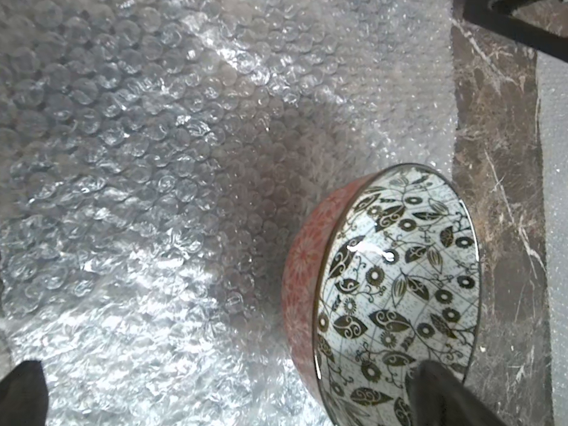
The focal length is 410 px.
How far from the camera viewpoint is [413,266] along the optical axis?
9.63 inches

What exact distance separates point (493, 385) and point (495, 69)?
9.98 inches

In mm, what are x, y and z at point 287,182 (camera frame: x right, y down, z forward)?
(1, -16, 221)

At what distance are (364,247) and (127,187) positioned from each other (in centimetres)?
13.8

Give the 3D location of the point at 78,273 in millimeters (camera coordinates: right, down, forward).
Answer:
(-80, 22, 152)

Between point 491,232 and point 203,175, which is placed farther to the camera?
point 491,232

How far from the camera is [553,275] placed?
1.524ft

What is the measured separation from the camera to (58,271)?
146mm

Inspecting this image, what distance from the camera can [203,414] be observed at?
196mm

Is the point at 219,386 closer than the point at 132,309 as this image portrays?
No

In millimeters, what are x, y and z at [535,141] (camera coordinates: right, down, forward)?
(244, -70, 435)

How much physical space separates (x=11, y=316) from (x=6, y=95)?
2.87 inches

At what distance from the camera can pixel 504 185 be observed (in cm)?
39.3

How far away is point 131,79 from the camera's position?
0.509 feet

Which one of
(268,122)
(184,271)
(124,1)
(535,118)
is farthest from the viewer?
(535,118)

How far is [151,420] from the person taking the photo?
0.179 meters

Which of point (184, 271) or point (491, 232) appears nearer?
point (184, 271)

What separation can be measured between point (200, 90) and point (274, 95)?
44 mm

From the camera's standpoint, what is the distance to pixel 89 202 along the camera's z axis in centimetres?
15.1

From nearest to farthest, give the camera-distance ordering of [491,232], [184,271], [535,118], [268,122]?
[184,271] < [268,122] < [491,232] < [535,118]

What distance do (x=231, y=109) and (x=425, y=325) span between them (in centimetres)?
15.0

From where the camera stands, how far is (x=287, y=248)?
224 mm

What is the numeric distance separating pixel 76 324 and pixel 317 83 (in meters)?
0.165
